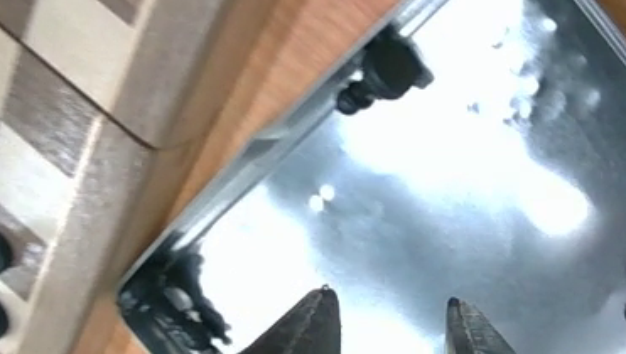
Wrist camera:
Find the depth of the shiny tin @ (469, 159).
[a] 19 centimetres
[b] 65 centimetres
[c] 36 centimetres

[a] 19 centimetres

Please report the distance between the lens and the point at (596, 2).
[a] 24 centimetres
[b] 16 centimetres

[b] 16 centimetres

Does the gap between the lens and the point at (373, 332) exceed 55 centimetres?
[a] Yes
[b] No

[b] No

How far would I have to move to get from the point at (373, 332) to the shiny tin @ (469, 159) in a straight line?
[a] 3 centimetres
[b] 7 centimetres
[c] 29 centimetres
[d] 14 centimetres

[b] 7 centimetres

